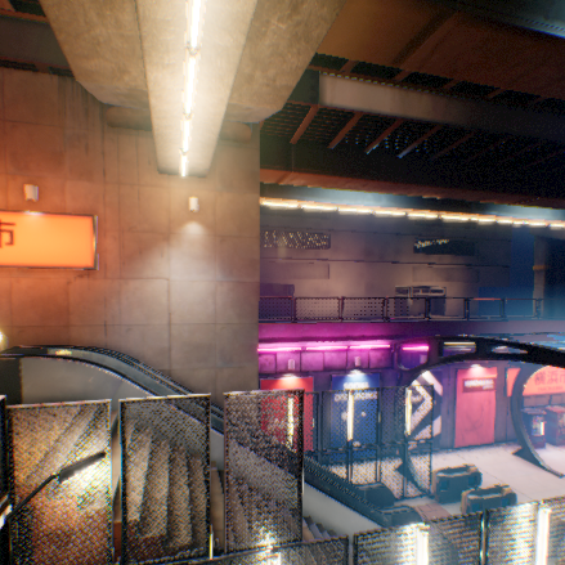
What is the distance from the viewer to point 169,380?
13389 mm

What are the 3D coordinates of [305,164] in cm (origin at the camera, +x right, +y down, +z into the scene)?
(109, -518, 1889)

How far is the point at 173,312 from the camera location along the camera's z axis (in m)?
14.0

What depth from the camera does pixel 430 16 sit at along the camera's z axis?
8.04 meters

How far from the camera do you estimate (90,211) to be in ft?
44.1

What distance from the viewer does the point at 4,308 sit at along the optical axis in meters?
12.8

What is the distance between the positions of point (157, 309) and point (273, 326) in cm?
659

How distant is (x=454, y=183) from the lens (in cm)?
2082

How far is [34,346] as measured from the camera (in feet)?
35.3

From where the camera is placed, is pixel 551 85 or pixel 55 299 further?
pixel 55 299

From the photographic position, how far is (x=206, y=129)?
32.7 feet

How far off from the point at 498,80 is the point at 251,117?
21.0 ft

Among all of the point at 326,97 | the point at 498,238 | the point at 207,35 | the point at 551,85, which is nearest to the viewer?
the point at 207,35

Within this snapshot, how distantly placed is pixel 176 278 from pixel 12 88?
7.08 m

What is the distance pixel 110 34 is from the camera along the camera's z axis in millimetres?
7565

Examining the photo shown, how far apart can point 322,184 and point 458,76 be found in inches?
419

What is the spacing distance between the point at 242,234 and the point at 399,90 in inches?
327

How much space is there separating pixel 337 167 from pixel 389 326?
26.6 ft

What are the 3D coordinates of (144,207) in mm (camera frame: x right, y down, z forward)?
(-4395, -2332, 13822)

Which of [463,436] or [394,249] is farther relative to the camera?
[394,249]

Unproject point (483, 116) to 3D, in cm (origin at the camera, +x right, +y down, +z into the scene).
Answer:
(829, -674, 1718)

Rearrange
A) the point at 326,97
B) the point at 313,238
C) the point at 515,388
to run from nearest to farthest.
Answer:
the point at 326,97, the point at 515,388, the point at 313,238

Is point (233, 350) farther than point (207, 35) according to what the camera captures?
Yes
